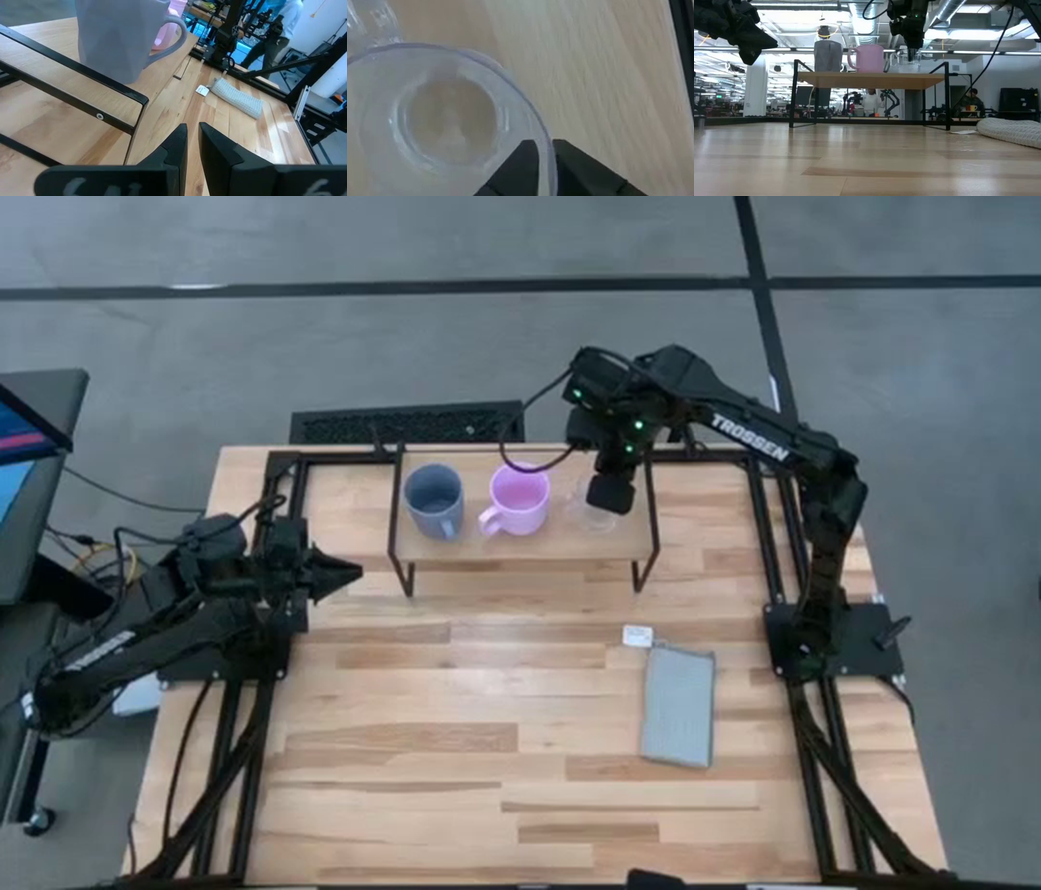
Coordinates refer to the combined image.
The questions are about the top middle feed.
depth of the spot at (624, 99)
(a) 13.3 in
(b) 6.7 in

(a)

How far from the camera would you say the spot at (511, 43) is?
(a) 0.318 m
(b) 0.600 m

(a)

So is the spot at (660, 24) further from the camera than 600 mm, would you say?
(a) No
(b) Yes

(a)

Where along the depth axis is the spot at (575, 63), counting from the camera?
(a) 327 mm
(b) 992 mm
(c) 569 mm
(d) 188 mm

(a)

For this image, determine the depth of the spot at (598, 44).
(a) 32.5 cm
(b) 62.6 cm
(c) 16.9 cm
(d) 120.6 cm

(a)

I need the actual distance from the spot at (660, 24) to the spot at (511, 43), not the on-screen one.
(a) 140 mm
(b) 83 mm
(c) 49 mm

(a)

